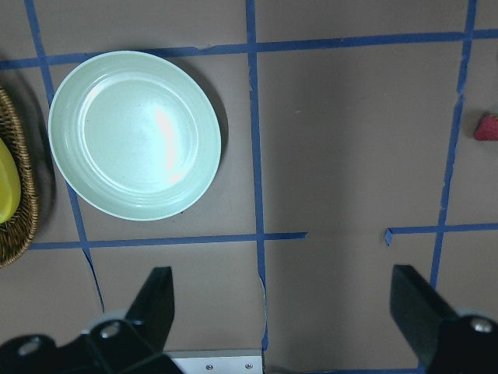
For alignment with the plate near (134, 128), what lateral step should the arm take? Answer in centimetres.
It's 16.0 cm to the left.

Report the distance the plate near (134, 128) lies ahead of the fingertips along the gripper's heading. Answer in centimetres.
Close to 28.2 cm.

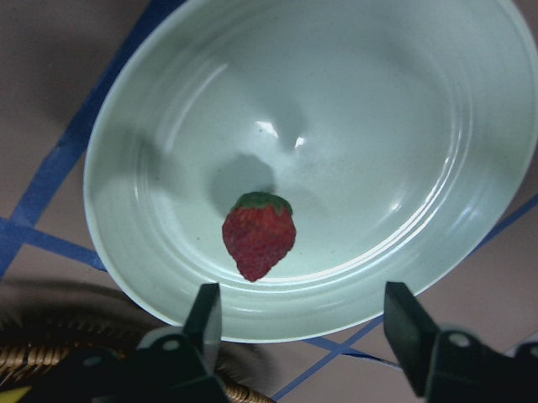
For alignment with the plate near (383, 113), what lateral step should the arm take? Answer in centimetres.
It's 3.5 cm to the right.

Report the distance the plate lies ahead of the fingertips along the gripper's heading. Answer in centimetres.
Close to 2.7 cm.

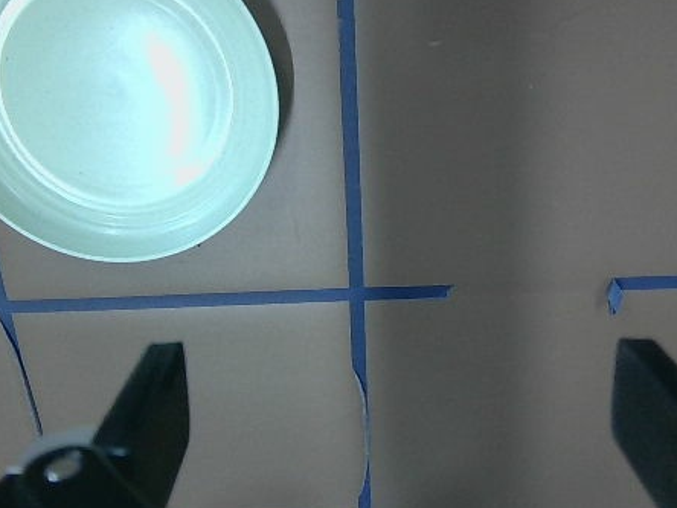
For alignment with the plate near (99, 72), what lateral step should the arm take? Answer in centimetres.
It's 16.0 cm to the left.

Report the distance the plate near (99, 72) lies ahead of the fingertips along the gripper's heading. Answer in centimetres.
Close to 26.4 cm.

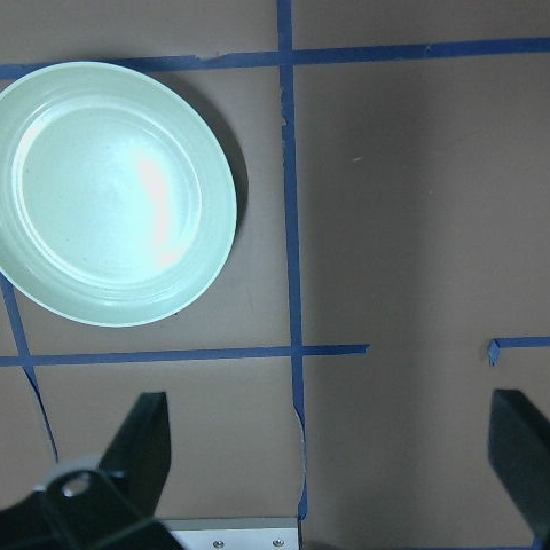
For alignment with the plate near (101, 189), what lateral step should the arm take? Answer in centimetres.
It's 15.9 cm to the left.

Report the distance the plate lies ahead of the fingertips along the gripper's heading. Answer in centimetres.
Close to 25.7 cm.

